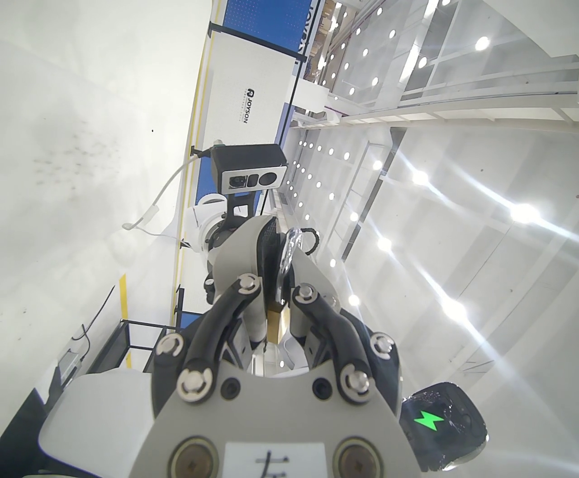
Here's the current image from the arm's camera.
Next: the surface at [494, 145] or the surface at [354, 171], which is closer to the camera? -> The surface at [494, 145], by the look of it.
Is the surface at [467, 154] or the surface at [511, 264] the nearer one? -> That would be the surface at [511, 264].
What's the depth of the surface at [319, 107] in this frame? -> Close to 27.0 feet.
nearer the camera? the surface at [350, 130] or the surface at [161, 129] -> The surface at [161, 129] is nearer.
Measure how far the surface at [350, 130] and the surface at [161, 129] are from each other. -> My estimate is 31.5 feet.
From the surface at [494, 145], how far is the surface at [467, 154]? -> roughly 2.0 feet
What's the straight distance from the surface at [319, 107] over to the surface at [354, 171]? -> About 9.4 feet.
